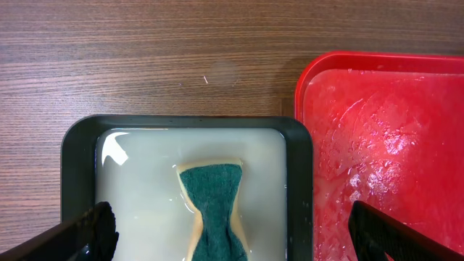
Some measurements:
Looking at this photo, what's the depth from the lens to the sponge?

~7.3 in

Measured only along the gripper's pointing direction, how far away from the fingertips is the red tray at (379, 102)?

~6.2 in

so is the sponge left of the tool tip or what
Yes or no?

Yes

